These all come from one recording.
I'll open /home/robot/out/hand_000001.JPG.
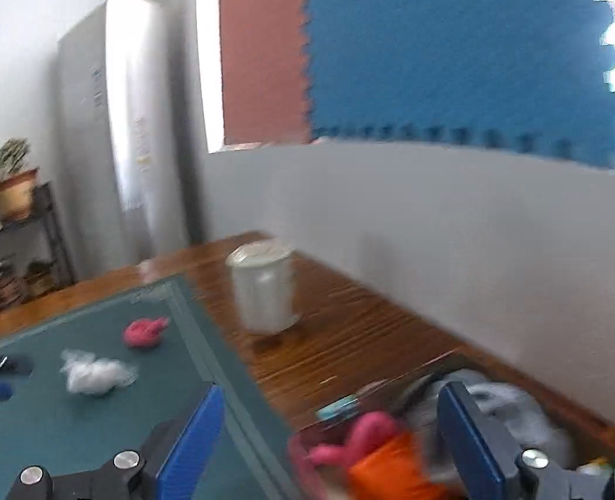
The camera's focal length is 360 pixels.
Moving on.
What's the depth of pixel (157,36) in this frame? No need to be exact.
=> 128 cm
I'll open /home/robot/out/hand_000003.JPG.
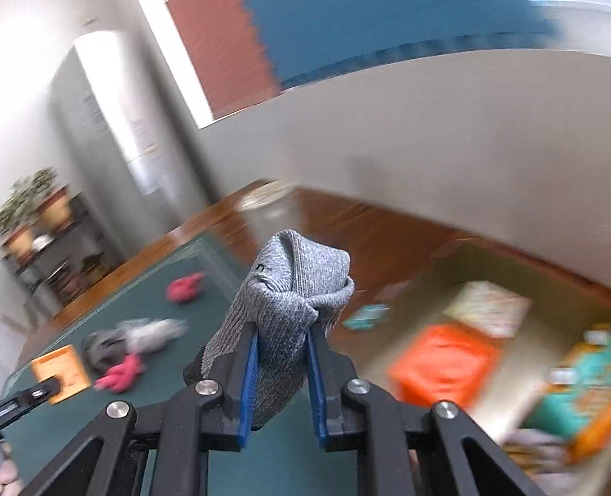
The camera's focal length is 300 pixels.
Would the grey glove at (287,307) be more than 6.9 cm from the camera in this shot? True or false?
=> True
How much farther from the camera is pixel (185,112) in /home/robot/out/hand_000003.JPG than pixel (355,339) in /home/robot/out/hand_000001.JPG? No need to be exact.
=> 81 cm
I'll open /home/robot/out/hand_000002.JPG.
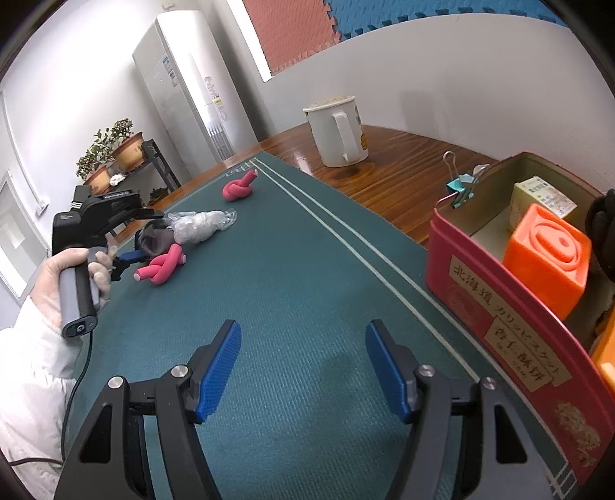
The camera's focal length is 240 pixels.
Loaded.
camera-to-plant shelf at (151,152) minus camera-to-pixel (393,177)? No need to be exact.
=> 88 cm
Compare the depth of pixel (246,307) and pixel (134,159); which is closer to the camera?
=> Pixel (246,307)
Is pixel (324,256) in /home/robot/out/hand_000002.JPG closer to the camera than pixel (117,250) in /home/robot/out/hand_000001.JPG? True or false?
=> True
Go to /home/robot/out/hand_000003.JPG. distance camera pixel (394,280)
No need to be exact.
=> 35 cm
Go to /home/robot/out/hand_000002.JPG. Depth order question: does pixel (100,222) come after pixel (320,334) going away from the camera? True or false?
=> True
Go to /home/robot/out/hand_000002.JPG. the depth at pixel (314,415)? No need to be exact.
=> 12 cm
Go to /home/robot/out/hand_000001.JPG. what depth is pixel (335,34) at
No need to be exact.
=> 53 cm
